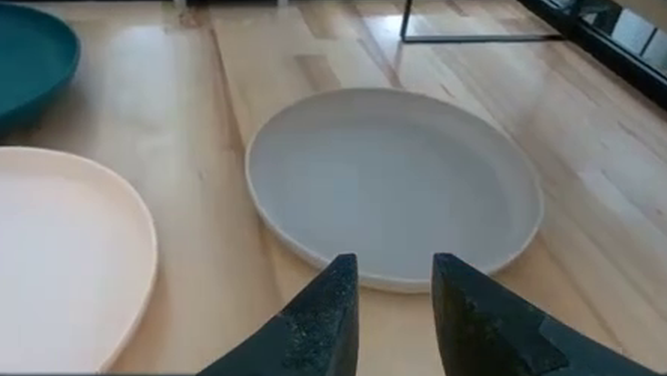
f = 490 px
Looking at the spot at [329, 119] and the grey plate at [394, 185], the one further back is the spot at [329, 119].
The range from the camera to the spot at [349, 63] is 44.2 cm.
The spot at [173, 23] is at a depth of 46.2 cm.
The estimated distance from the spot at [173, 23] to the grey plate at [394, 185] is 28.1 cm.
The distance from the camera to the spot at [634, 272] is 29.5 cm.
